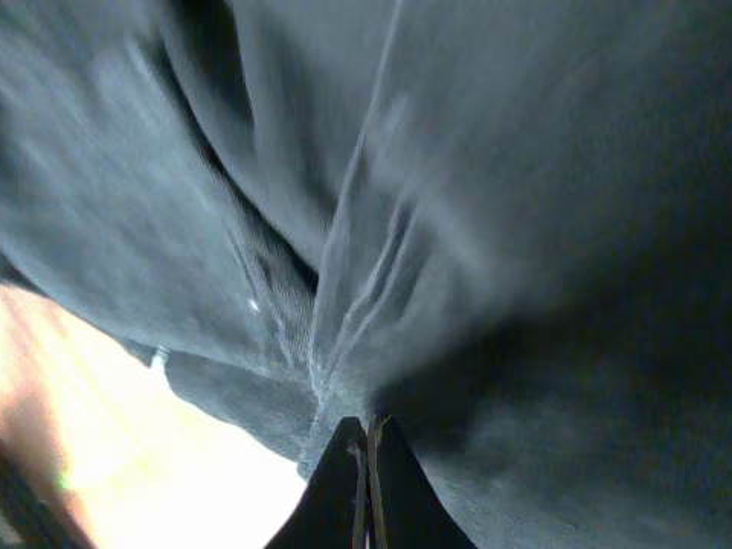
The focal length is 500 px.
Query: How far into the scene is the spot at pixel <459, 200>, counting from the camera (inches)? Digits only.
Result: 3.3
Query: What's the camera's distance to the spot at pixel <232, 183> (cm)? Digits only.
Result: 10.7
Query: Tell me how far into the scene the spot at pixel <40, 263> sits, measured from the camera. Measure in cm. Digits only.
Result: 15.4
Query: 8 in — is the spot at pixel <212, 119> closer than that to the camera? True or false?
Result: true
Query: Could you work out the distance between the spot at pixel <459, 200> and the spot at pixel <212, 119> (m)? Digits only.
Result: 0.055
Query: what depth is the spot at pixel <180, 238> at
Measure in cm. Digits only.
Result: 12.4
